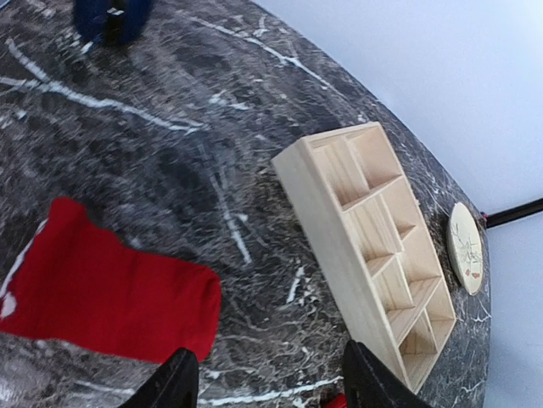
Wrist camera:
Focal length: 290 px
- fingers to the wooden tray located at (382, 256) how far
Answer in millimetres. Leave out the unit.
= 270
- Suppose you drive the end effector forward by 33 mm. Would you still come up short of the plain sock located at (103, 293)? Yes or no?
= Yes.
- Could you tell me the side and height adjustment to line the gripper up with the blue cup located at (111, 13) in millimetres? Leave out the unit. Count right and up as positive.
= [-122, +152]
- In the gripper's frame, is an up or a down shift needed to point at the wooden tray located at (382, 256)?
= down
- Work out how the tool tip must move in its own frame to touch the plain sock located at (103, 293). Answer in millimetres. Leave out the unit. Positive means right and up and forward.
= [-114, -43, +74]
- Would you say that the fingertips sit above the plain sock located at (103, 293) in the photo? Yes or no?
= No.
